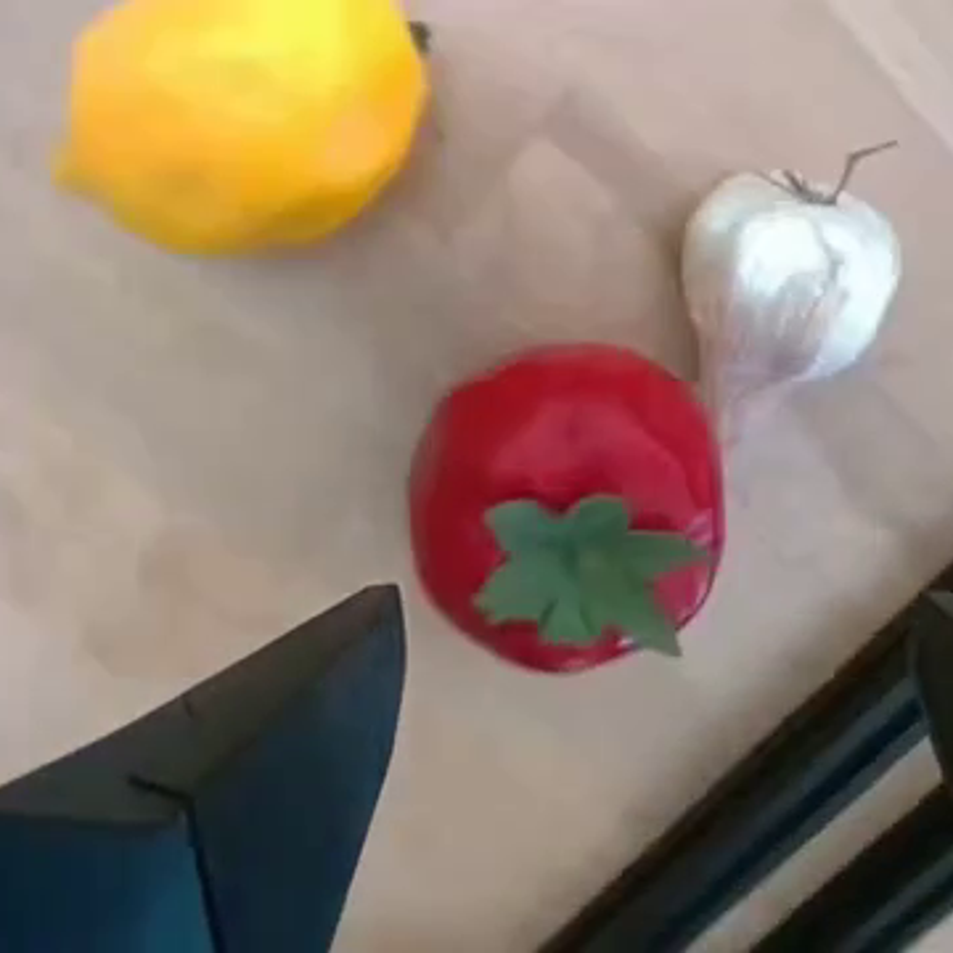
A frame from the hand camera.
Operator: What up/down adjustment of the end effector, in its own frame, centers it on the garlic bulb?
Robot: 3.5 cm up
Operator: Need the left-right offset of the garlic bulb wrt the fingertips.
Robot: 2.7 cm right
Operator: How much must you move, and which ways, to put your fingers on the yellow lemon?
Robot: 6.7 cm left; 6.3 cm up; 5.7 cm forward
Operator: how far till the fingertips are even with the garlic bulb
Robot: approx. 6.9 cm
